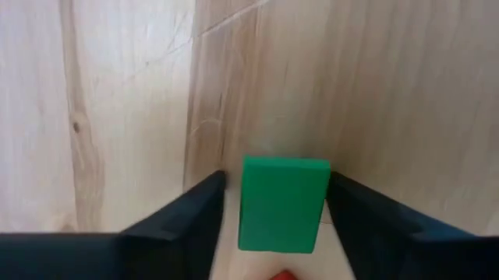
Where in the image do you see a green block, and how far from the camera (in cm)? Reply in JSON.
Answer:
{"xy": [282, 203], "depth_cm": 8.9}

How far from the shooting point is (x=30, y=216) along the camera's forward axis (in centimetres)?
11.0

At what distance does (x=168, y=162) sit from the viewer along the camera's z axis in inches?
3.96

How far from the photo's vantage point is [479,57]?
0.086 metres

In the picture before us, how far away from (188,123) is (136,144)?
0.023m

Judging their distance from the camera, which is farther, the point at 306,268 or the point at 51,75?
the point at 306,268

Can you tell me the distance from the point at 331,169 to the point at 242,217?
4.0cm

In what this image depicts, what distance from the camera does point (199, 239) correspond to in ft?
0.237

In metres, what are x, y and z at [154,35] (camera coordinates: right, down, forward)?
(-0.033, -0.036, 0.085)

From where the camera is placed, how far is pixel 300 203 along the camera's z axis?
0.290 ft

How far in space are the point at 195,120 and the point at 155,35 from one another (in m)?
0.032

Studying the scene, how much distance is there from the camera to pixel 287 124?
9.5 cm

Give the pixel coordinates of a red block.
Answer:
(282,274)

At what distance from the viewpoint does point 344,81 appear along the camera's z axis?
3.51 inches

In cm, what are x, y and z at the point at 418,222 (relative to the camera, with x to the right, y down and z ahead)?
(4.2, 2.0, 6.3)

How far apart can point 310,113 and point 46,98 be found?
9.8cm

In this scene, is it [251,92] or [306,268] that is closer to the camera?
[251,92]

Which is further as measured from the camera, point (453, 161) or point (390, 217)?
point (453, 161)

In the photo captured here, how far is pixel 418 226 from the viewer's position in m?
0.061
